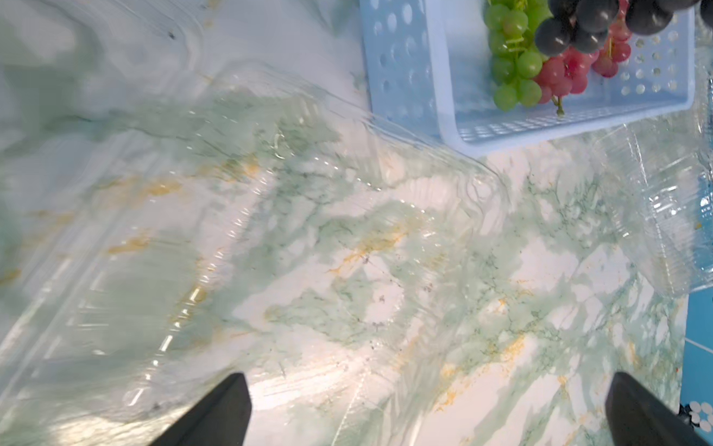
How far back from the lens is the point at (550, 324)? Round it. 36 cm
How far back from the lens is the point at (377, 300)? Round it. 25 cm
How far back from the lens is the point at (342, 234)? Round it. 23 cm
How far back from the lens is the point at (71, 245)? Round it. 17 cm
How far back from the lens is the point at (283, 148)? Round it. 21 cm
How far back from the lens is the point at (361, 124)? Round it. 23 cm
